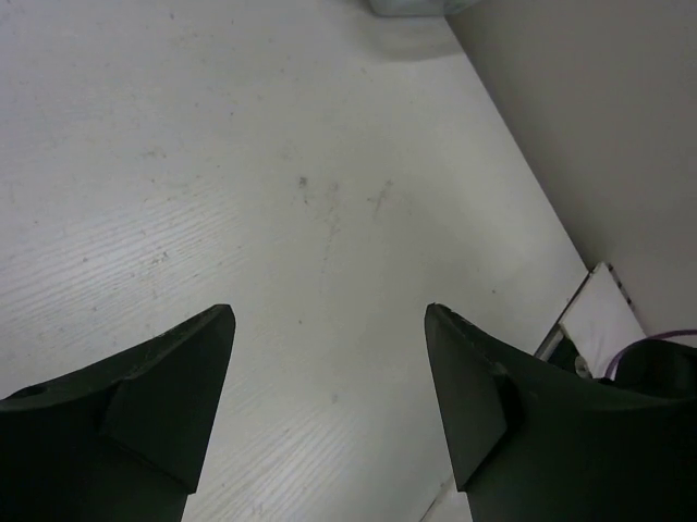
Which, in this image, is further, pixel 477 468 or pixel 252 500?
pixel 252 500

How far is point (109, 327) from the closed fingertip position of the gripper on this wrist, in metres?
0.153

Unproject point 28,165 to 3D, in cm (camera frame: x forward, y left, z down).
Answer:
(23.7, 17.6, -5.7)

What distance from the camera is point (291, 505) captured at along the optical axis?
266mm

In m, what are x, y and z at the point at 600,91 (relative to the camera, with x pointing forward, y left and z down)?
(0.550, -0.341, -0.230)

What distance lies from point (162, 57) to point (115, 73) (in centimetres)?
4.0

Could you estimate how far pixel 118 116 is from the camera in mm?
276

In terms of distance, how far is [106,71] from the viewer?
0.280m

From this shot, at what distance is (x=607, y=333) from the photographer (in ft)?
1.864

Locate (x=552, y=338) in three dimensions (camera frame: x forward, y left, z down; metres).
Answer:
(0.498, -0.251, 0.085)

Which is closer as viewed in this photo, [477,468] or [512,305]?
[477,468]

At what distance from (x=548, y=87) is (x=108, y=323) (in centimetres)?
61.6

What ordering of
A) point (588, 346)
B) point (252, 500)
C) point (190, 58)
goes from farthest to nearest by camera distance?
point (588, 346) > point (190, 58) > point (252, 500)

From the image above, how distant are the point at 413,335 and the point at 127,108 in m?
0.279

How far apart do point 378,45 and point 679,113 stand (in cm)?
37.4

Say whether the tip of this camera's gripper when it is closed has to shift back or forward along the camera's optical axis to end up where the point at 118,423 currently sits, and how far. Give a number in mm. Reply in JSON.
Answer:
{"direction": "back", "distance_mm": 74}

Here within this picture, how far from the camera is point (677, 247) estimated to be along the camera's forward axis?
56.7cm

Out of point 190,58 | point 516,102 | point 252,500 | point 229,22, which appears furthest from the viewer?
point 516,102

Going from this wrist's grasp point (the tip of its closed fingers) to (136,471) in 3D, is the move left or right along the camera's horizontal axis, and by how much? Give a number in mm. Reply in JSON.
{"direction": "left", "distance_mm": 35}

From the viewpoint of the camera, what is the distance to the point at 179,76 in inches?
12.26

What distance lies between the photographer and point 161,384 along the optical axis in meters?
0.094

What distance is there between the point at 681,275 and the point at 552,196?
0.200m

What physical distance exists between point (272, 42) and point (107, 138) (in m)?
0.185

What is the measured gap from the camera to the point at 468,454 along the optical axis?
102 mm

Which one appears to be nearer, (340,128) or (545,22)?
(340,128)

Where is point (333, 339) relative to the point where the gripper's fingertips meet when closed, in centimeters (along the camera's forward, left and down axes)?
(17.2, 0.0, 3.8)

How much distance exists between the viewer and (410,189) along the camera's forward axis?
42.9cm
